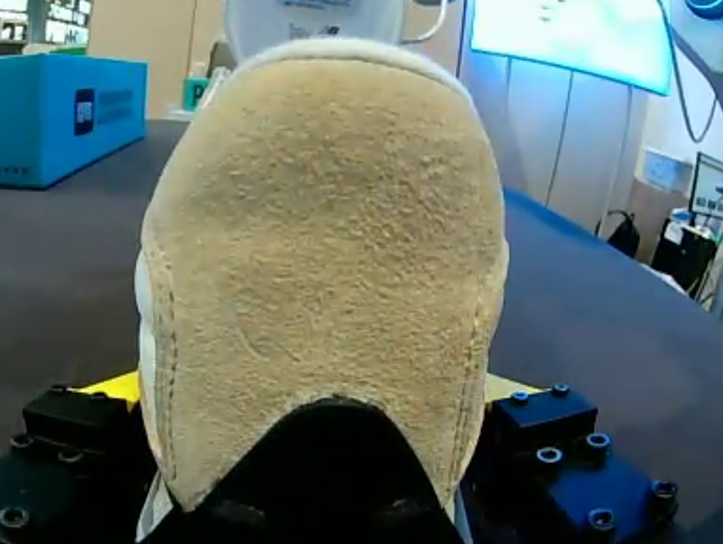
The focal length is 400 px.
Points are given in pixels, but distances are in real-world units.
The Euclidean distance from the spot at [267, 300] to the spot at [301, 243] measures 1.1 centimetres.
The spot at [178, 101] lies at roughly 214.5 centimetres from the camera.
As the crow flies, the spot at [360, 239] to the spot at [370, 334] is 1.6 centimetres.
